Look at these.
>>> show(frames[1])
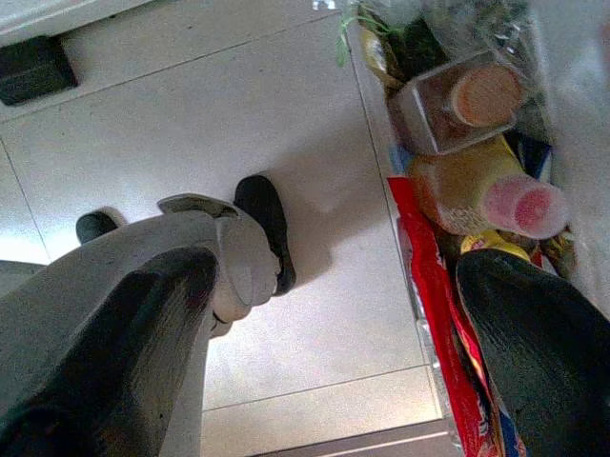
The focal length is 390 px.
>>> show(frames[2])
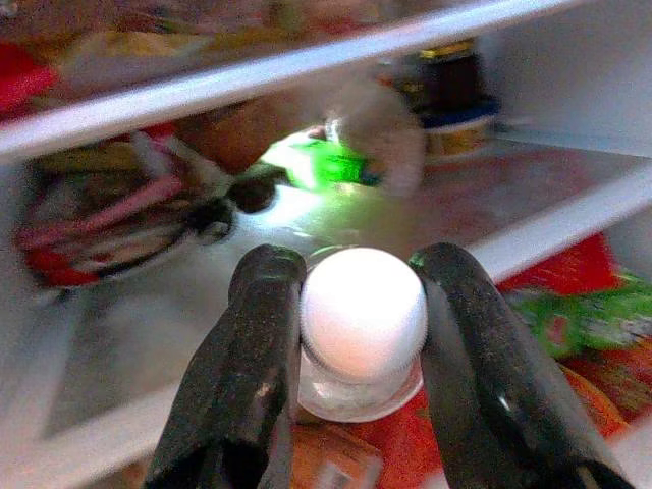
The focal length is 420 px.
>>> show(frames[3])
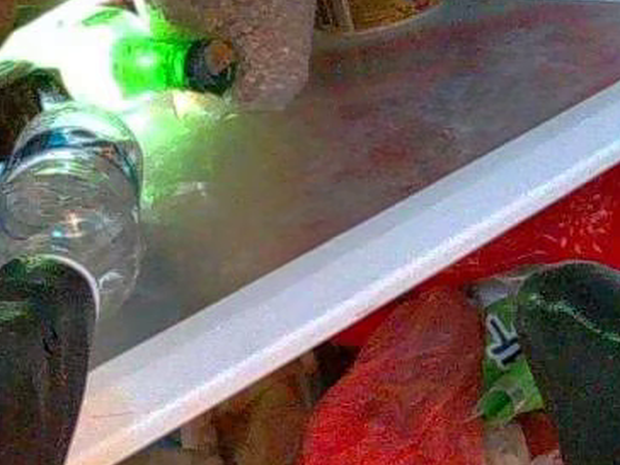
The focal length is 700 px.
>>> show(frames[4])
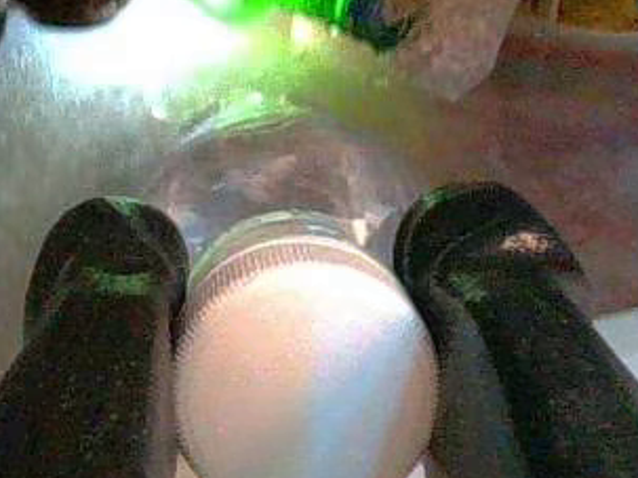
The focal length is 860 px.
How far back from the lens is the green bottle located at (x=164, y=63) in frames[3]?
38.6 cm
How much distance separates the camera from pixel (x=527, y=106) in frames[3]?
29.5 cm
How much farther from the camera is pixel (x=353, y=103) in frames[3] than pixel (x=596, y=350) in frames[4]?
27.4 cm
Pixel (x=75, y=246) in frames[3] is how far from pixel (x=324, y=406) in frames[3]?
14.1 cm
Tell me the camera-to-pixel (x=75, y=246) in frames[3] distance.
21.7 cm
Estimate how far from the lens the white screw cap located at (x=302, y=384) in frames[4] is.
8.4 cm
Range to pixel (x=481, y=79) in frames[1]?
26.2 cm
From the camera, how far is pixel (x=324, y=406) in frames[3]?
30.6 cm
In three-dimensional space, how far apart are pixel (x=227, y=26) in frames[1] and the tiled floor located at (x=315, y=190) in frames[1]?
27.7 cm
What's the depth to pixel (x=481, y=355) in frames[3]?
31.4 cm
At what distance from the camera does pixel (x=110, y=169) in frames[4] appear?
26.9 cm
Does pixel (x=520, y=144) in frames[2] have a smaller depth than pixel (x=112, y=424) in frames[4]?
no
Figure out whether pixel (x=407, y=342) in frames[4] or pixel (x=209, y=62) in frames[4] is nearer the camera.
pixel (x=407, y=342) in frames[4]
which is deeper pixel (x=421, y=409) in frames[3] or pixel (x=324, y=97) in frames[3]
pixel (x=324, y=97) in frames[3]
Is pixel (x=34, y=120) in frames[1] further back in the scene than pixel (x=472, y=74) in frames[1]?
yes
